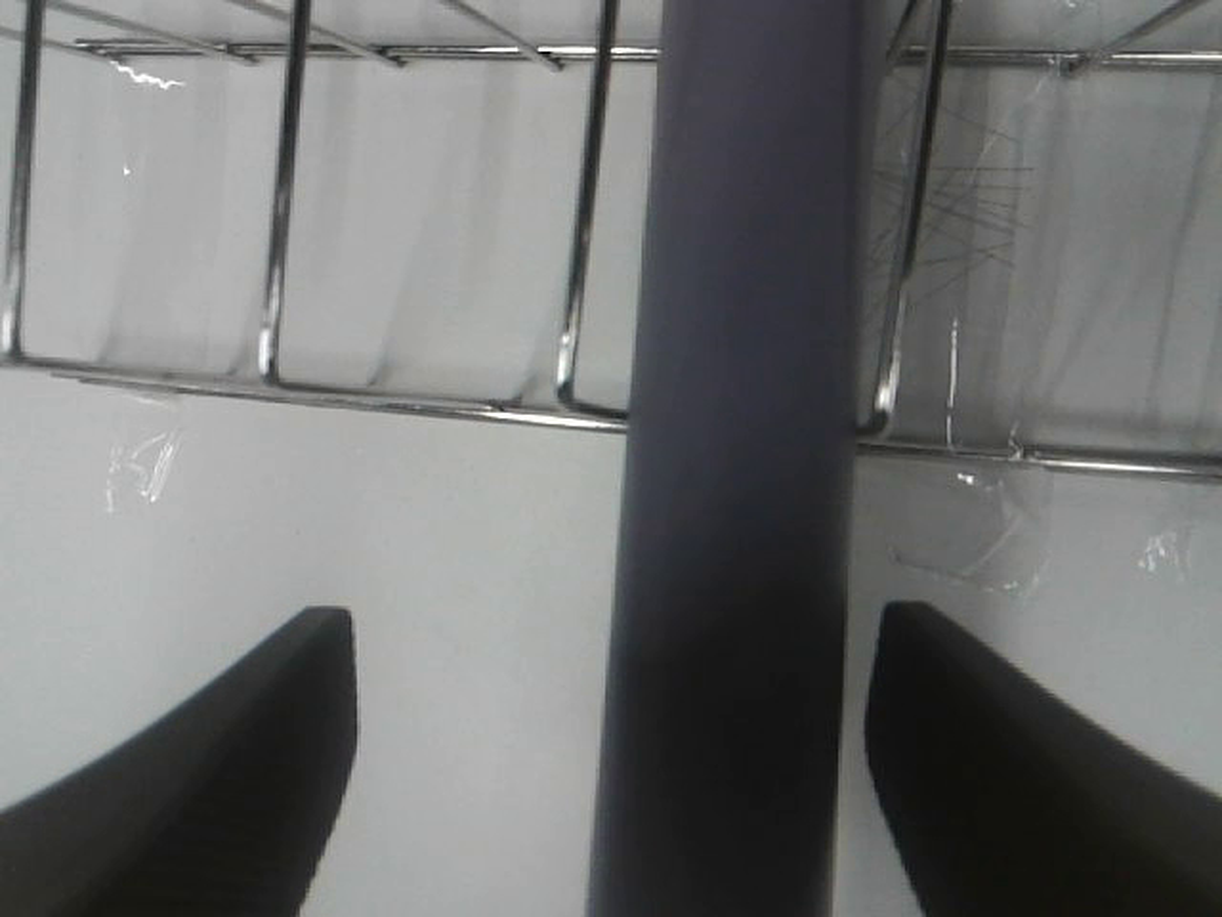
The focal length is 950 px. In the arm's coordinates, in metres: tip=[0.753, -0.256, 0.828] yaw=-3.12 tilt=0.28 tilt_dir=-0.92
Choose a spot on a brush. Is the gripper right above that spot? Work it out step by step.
Brush: at (745, 383)
Going straight down, the gripper lands at: (674, 506)
Error right in the picture ≈ 0.016 m
Error up in the picture ≈ 0.037 m
Picture right, in the arm's axes = (cos(yaw), sin(yaw)) = (cos(-3.12), sin(-3.12)) = (-1.000, -0.022)
Picture up, in the arm's axes = (-sin(yaw), cos(yaw)) = (0.022, -1.000)
Move = error right × picture right + error up × picture up = 0.016 × (-1.000, -0.022) + 0.037 × (0.022, -1.000) = (-0.015, -0.037) m
Goal = tip + move = (0.753, -0.256) + (-0.015, -0.037) = (0.738, -0.293) m
Length of the move = √((-0.015)² + (-0.037)²) = 0.040 m
Lined up (within 0.02 m)? 0.040 ≥ 0.02, so no
